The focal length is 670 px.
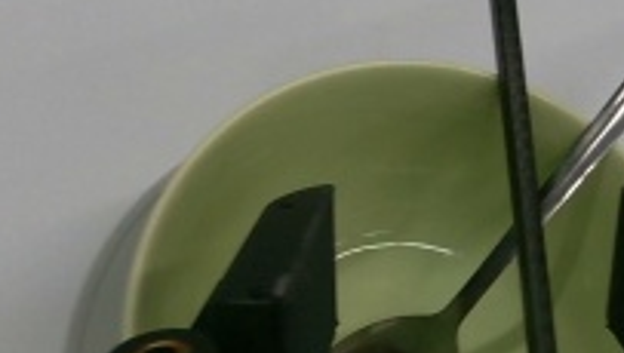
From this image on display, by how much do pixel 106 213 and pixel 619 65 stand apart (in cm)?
20.1

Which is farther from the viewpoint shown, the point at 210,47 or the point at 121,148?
the point at 210,47

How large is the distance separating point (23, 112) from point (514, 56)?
15.5cm

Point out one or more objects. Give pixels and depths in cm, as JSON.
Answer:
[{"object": "black chopstick", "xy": [511, 102], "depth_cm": 15.1}, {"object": "pale green bowl", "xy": [229, 179], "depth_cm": 15.2}]

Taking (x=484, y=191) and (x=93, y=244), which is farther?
(x=93, y=244)

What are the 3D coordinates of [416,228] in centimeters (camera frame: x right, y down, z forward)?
(3.0, 1.5, 18.9)

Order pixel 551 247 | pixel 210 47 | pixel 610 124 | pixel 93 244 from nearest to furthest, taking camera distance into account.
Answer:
pixel 610 124, pixel 551 247, pixel 93 244, pixel 210 47

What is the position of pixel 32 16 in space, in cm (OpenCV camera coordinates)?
(-9.3, -5.4, 24.5)

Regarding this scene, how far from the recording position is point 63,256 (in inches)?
8.00

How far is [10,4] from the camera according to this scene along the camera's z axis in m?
0.247

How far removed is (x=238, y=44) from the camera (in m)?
0.247

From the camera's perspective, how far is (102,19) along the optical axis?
0.810 feet

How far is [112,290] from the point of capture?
19.4cm

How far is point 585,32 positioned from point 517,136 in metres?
0.149

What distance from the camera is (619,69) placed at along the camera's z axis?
0.259 meters

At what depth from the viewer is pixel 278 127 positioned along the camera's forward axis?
0.157 meters

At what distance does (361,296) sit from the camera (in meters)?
0.188
